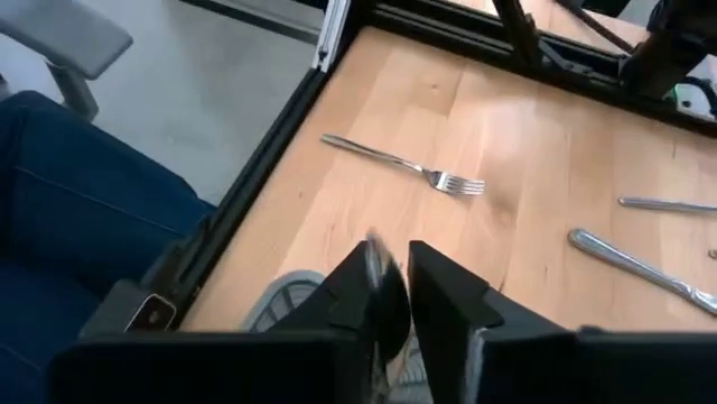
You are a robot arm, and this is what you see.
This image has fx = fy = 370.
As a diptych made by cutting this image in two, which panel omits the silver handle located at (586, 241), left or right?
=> left
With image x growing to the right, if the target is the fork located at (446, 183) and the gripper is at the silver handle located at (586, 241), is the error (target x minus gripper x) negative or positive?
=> negative
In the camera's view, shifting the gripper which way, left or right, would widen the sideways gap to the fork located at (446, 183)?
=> left
